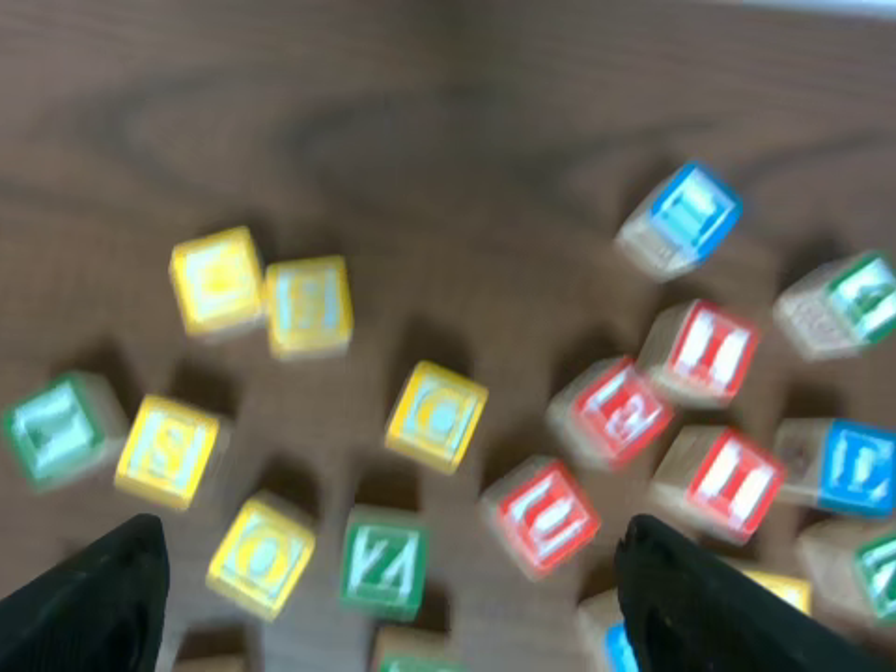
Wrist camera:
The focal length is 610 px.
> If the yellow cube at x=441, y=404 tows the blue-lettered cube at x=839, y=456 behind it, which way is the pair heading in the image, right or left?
Left.
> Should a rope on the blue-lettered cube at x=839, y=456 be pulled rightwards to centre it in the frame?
No.
